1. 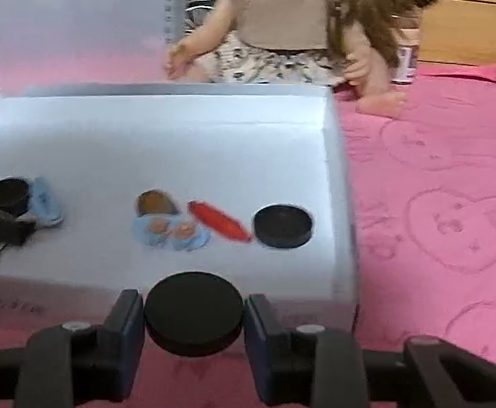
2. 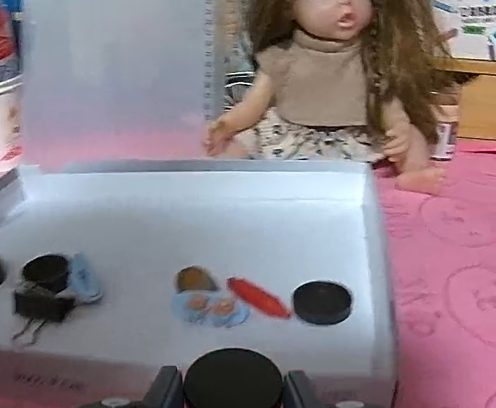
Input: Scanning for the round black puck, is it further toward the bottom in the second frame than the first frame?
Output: Yes
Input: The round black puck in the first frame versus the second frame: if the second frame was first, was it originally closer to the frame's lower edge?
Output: Yes
